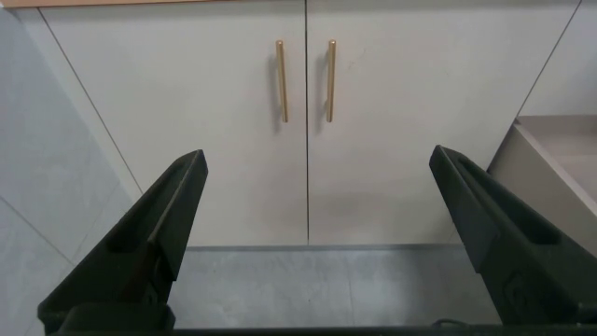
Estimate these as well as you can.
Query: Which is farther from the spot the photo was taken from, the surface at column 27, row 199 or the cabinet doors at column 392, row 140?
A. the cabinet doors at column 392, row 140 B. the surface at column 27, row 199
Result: A.
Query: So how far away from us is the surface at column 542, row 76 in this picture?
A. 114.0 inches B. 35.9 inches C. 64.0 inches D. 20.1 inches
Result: D.
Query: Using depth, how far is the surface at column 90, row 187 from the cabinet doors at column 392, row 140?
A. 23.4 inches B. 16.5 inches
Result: A.
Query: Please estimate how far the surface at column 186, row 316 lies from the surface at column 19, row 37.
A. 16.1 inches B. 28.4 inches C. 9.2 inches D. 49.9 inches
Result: B.
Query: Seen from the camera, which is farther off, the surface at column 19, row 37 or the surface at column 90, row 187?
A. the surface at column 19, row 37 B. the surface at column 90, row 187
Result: B.
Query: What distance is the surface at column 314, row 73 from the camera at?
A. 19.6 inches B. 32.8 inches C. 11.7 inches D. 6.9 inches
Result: A.
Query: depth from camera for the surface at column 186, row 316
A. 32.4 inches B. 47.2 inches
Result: A.
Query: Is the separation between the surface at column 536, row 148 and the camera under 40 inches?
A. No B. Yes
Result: B.
